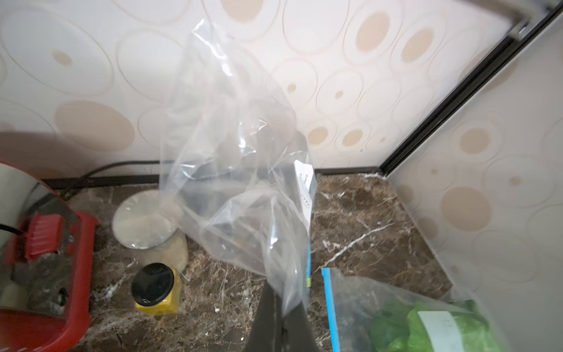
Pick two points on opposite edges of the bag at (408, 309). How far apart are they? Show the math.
Physical span ~ 25.9 cm
Edges: (327, 309), (477, 309)
Apparent span = 477 - 327 = 150 px
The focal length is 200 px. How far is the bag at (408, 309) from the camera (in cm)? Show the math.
Depth = focal length * physical span / apparent span = 200 * 25.9 / 150 = 34.5 cm
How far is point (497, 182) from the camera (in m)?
0.445
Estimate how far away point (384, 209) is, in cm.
55.7
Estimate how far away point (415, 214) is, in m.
0.623
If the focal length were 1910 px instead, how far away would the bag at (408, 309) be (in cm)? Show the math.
Depth = focal length * physical span / apparent span = 1910 * 25.9 / 150 = 329.8 cm
